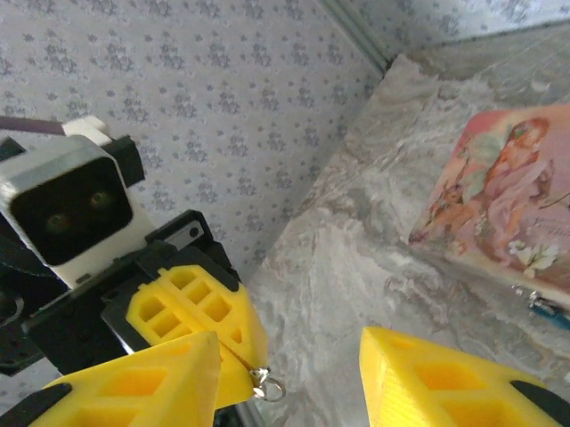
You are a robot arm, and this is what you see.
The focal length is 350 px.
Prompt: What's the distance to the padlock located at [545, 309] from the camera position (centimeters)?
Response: 28.9 cm

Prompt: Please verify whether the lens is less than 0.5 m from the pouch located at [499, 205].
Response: Yes

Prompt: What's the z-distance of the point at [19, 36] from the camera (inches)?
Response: 20.4 in

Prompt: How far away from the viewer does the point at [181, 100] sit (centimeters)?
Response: 64.2 cm

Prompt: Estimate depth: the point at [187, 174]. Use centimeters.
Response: 68.2 cm

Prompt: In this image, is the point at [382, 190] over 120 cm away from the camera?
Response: No

